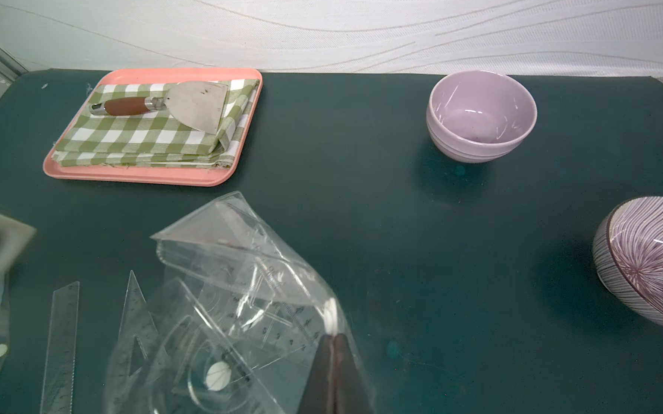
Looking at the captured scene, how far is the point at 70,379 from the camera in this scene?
26.0cm

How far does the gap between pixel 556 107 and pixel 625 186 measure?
0.132 m

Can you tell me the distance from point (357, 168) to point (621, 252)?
0.270 metres

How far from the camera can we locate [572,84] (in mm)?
389

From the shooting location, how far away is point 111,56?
0.508 metres

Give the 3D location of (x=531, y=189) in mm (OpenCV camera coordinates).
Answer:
(249, -20, 314)

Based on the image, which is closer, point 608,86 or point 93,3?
point 608,86

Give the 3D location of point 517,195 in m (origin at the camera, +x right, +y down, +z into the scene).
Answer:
(0.229, -0.013, 0.312)

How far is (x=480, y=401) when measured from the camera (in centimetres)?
22.6

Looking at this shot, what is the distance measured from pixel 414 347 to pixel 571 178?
11.02 inches

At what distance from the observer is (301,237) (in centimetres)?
31.0

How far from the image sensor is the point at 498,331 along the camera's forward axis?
249 mm

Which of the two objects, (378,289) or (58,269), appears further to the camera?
(58,269)

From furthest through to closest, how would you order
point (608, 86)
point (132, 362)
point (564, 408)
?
point (608, 86) → point (132, 362) → point (564, 408)

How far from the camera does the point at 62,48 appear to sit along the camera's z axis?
51.0cm

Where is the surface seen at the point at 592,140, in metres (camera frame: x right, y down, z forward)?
(0.349, -0.082, 0.337)

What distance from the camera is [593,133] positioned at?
34.2 centimetres

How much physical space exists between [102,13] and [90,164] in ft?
0.929

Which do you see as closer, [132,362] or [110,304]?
[132,362]

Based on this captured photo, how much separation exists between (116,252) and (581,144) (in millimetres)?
628

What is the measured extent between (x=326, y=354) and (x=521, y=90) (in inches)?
14.72

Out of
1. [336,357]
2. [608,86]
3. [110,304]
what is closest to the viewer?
[336,357]

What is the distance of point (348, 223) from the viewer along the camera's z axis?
1.031 ft
